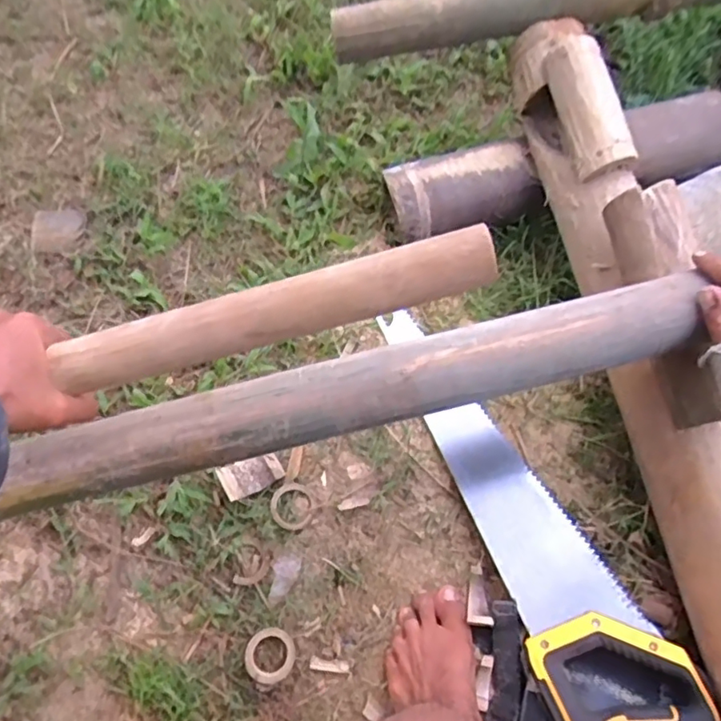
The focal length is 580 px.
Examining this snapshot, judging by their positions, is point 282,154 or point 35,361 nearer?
point 35,361

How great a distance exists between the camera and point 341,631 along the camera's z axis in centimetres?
62.4

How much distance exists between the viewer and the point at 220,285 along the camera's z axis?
0.81m

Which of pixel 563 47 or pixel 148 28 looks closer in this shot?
pixel 563 47

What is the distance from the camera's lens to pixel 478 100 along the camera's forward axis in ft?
3.02

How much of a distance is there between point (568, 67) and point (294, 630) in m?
0.68

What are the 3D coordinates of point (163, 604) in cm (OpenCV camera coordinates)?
(-22.5, 27.9, 64.3)

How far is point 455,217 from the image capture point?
76.2 cm

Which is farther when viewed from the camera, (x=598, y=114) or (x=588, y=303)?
(x=598, y=114)

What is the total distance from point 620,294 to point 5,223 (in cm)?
79.0

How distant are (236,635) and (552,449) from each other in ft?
1.36

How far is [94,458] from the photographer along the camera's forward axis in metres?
0.49

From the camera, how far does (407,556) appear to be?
651mm

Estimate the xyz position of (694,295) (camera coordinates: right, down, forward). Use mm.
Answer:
(267, -50, 475)

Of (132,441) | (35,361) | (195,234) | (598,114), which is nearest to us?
(35,361)

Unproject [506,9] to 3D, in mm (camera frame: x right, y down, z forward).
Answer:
(166, -397, 703)

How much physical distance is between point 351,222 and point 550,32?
314 millimetres

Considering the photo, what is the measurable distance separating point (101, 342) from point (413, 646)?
0.43 m

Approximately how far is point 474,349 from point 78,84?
79.3 centimetres

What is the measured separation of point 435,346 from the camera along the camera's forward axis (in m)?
0.49

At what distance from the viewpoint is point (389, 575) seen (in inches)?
25.43

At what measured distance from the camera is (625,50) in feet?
2.94

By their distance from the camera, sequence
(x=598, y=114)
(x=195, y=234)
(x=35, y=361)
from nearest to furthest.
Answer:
(x=35, y=361) < (x=598, y=114) < (x=195, y=234)
